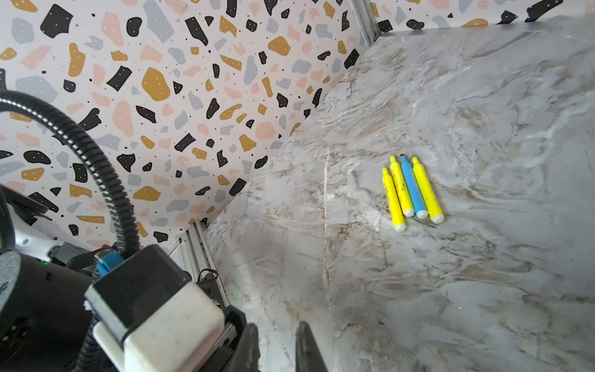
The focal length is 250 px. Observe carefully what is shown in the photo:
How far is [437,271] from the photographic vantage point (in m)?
0.334

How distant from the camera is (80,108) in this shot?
50.4 centimetres

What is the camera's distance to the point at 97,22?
47.6cm

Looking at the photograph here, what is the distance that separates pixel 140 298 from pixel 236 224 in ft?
1.718

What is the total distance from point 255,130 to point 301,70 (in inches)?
8.08

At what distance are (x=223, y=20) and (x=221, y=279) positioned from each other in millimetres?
552

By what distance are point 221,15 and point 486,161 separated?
1.932 ft

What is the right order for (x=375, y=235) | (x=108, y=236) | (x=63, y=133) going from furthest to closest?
(x=108, y=236) → (x=375, y=235) → (x=63, y=133)

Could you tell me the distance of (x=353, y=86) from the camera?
2.183ft

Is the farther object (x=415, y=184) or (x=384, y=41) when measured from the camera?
(x=384, y=41)

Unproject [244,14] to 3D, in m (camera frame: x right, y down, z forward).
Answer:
(-0.128, -0.382, 0.602)

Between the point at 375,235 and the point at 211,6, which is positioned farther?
the point at 211,6

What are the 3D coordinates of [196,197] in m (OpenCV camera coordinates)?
(-0.289, 0.031, 0.697)

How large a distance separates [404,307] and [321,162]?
12.57 inches

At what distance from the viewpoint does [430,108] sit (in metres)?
0.490

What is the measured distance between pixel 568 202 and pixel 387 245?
197 millimetres

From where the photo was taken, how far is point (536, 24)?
478 millimetres

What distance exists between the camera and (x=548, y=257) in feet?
0.949

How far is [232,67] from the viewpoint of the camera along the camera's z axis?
2.066 feet

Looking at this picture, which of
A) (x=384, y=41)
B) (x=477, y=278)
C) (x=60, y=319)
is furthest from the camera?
(x=384, y=41)

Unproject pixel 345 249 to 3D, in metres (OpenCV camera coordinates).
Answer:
(0.076, 0.097, 0.417)

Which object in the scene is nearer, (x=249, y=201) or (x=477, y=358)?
(x=477, y=358)

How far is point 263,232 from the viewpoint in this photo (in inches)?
21.28
